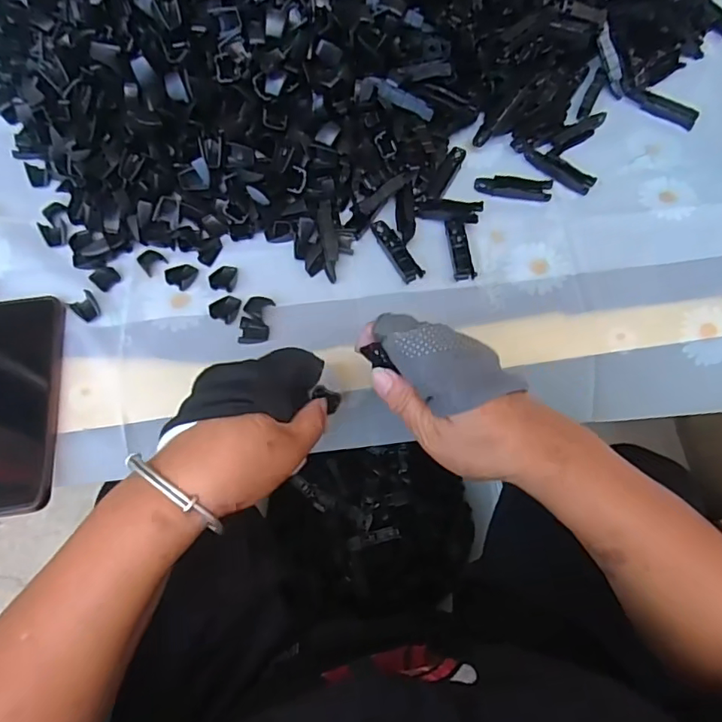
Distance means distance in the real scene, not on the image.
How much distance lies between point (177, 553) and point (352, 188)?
0.309m

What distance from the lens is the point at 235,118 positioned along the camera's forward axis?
44.0cm

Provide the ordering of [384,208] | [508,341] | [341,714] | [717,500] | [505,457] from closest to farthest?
[341,714], [505,457], [508,341], [384,208], [717,500]

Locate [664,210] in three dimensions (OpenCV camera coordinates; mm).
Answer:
(259, -127, 441)

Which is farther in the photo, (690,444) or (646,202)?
(690,444)

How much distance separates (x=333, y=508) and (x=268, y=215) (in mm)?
358

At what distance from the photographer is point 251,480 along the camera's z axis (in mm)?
288

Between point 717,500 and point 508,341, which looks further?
point 717,500

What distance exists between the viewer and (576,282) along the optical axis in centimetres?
42.4

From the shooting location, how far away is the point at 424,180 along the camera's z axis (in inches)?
18.04

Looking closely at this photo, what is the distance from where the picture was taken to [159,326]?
1.389 ft

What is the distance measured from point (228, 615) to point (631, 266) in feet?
1.423

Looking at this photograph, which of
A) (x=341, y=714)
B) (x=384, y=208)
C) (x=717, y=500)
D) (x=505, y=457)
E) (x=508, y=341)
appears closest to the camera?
(x=341, y=714)

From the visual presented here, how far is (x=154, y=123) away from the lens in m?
0.445

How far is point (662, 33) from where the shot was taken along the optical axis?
491 mm

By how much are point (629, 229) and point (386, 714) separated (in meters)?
0.403

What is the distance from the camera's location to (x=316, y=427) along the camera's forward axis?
1.084ft

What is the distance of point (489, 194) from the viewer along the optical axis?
456 mm

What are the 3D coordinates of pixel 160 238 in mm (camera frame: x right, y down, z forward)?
(-166, -102, 458)

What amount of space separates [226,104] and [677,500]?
1.420 feet

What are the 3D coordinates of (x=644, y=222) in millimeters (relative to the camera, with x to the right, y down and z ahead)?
(241, -116, 439)

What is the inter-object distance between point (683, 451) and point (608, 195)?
598 mm
